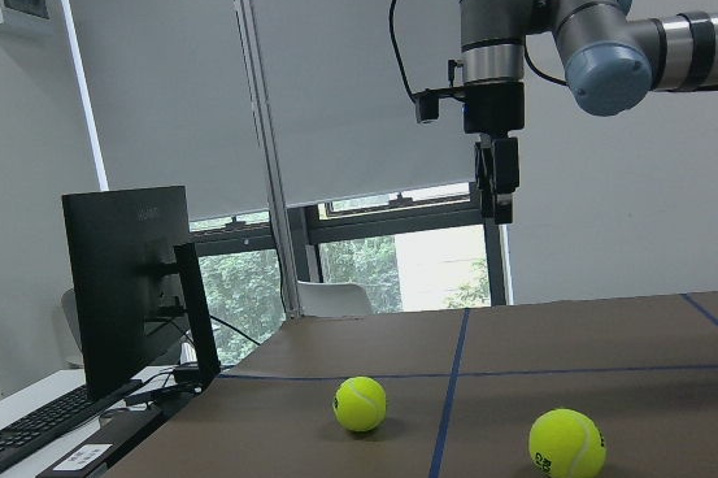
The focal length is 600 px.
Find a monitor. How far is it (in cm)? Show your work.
Position in the image: (136, 277)
Endpoints: (128, 190), (151, 363)
Size in the image = sqrt((151 - 128)^2 + (363 - 190)^2) = 175 px
Actual size ≈ 31.3 cm
Depth = focal length * actual size / size in the image = 600 * 31.3 / 175 = 107.3 cm
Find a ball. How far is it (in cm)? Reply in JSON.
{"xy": [566, 443], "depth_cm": 55.8}
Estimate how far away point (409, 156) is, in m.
2.39
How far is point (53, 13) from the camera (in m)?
2.51
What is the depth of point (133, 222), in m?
1.07
